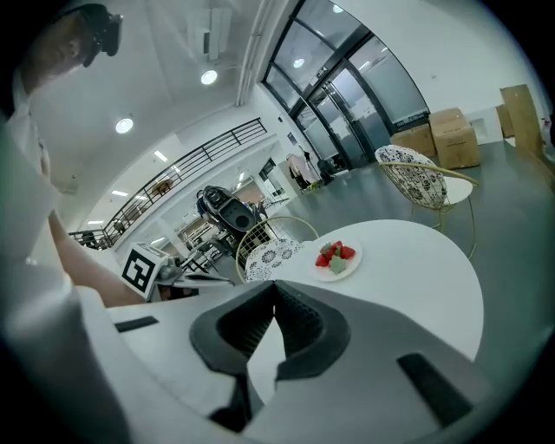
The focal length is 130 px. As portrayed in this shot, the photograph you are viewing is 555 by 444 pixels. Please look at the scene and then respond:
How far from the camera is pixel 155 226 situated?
3536mm

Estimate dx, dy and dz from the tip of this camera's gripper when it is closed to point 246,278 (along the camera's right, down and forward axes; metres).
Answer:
(-0.160, 0.277, 0.587)

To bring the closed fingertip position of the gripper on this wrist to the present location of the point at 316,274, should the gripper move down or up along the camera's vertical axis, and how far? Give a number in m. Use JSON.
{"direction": "down", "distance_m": 0.062}

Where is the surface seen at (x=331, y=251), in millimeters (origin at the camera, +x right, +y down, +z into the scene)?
(126, 70, 281)

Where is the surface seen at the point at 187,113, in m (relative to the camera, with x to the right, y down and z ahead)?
(-2.989, -3.625, 3.174)

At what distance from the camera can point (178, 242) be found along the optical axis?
148.60 inches

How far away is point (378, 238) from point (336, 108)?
3.820m

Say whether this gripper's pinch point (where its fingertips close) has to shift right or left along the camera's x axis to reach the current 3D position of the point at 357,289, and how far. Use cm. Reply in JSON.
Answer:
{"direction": "right", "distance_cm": 13.8}

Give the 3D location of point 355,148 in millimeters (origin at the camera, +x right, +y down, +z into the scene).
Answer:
(2076, -1871, 2863)

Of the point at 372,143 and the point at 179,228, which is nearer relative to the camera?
the point at 372,143

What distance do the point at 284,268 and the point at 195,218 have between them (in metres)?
4.638

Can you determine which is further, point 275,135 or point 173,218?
point 275,135

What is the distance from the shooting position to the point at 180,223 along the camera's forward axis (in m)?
3.892

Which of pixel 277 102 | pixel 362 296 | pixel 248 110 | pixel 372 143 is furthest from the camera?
pixel 248 110

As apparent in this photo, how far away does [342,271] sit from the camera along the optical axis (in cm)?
22.4

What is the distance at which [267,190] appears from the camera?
5236 millimetres

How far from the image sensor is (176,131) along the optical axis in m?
3.457

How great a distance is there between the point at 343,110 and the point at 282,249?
361.2cm

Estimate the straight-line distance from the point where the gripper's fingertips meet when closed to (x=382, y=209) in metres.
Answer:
1.811

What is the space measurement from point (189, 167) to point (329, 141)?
4623 millimetres

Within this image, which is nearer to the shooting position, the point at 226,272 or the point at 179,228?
the point at 226,272

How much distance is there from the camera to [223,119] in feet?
13.259

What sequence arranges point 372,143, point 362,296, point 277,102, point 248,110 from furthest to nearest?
point 248,110 → point 277,102 → point 372,143 → point 362,296

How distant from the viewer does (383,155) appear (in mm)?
405

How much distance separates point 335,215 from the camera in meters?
1.956

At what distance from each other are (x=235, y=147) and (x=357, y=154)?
391.8 centimetres

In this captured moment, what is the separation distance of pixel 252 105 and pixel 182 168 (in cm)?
360.6
